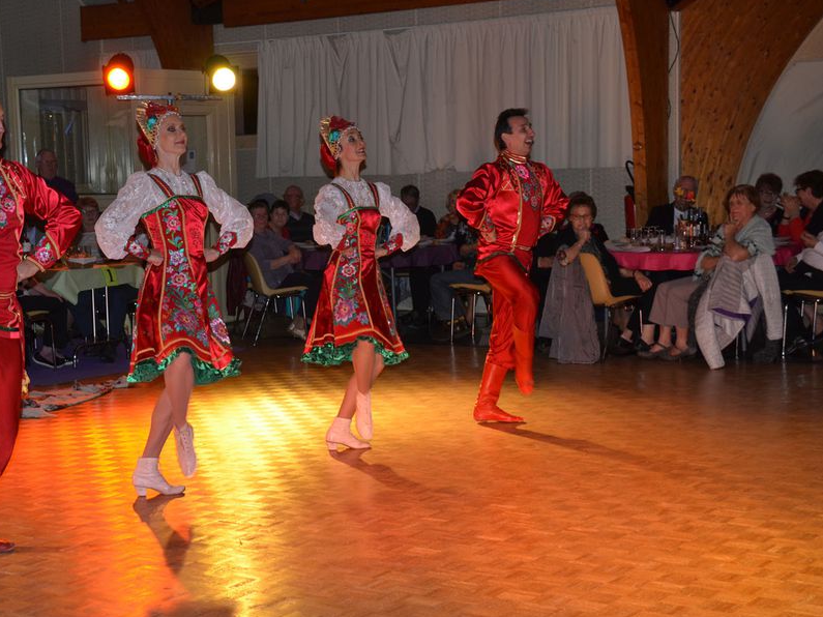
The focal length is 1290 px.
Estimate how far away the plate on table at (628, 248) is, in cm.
925.8
